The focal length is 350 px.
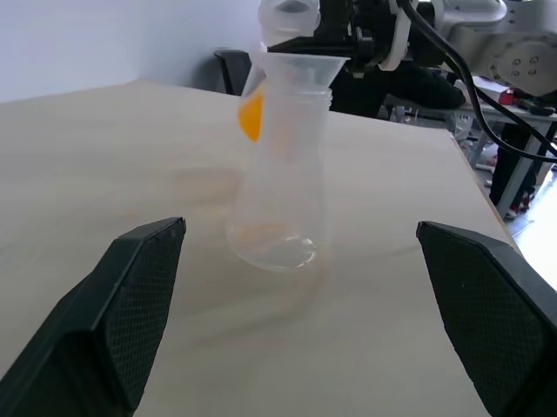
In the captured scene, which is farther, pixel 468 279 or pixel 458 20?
pixel 458 20

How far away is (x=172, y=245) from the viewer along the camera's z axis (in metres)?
0.091

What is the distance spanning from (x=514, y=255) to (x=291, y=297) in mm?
171

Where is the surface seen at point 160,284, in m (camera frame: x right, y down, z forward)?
(-0.027, 0.018, 0.080)

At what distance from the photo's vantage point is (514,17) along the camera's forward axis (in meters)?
0.252

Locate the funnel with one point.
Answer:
[300, 66]

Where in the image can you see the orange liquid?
(251, 115)

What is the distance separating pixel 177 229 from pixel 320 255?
191mm

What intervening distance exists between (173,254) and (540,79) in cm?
30.6

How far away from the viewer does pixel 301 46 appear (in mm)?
226

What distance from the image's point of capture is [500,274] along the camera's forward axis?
6.6cm

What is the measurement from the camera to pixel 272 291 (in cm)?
23.2

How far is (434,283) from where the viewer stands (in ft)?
0.303

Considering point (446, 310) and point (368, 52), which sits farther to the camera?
point (368, 52)

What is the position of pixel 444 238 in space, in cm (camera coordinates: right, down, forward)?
(4.3, 0.7, 8.8)

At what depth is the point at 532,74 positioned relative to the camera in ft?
0.854

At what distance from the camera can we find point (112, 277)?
0.211ft

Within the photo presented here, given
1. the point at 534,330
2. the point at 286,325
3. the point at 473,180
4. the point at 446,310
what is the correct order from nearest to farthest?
the point at 534,330, the point at 446,310, the point at 286,325, the point at 473,180
